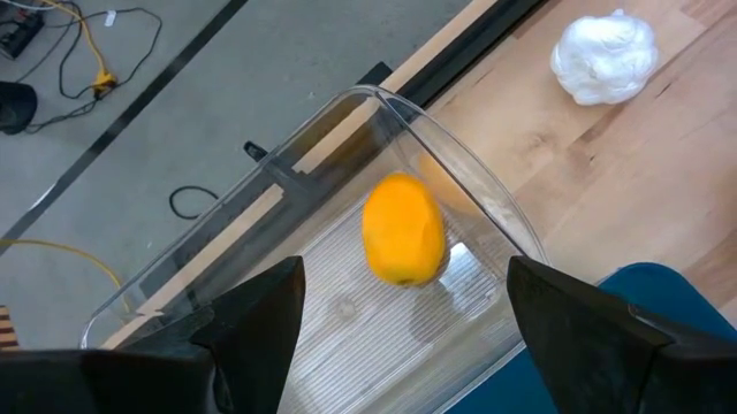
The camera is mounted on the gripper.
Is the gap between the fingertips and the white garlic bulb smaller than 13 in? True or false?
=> True
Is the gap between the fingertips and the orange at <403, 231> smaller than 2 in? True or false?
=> False
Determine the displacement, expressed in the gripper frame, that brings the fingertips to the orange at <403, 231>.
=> Right 0.3 in, down 1.3 in, forward 4.5 in
